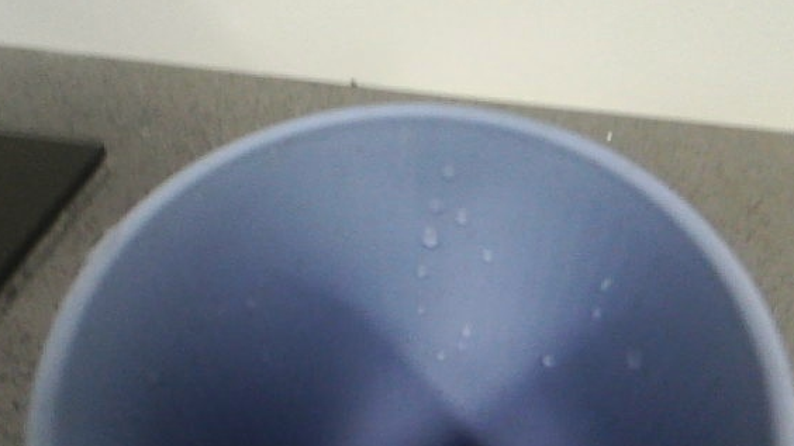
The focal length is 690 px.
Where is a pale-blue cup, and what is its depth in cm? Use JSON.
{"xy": [410, 391], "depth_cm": 15.0}
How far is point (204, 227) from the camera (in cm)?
11.1
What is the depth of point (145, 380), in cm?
9.8
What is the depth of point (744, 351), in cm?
9.3
